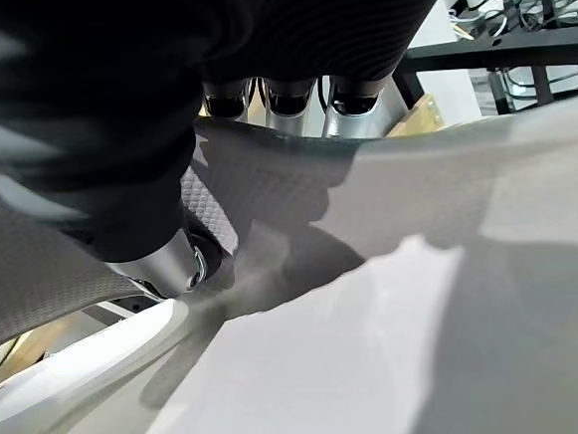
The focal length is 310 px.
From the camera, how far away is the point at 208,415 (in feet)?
0.34

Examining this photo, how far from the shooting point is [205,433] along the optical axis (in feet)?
0.32

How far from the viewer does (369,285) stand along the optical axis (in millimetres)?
133

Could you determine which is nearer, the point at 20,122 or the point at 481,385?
the point at 20,122

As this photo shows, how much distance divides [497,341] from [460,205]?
6.6cm

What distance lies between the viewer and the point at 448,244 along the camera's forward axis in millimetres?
143

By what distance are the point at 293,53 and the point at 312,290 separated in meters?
0.09

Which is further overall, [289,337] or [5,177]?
[289,337]

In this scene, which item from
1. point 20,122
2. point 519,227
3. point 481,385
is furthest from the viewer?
point 519,227

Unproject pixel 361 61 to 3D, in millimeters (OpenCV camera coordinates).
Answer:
(23, -50, 107)

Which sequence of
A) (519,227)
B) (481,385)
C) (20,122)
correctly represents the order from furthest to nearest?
(519,227) → (481,385) → (20,122)

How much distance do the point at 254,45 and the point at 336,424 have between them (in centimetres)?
11.2

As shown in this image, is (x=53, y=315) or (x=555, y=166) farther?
(x=555, y=166)

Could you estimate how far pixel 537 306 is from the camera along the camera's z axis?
111 mm

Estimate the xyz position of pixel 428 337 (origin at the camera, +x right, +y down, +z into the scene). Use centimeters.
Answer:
(4.8, 4.2, 11.2)

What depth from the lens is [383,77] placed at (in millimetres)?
125

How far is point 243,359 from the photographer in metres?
0.12

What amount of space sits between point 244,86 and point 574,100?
0.433 feet

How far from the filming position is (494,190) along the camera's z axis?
0.499 feet

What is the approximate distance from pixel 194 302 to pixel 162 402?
4.4 centimetres

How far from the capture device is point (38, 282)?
104mm

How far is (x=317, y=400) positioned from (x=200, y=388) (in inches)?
1.71

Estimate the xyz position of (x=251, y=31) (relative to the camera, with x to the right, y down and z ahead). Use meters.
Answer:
(-0.008, -0.038, 0.066)
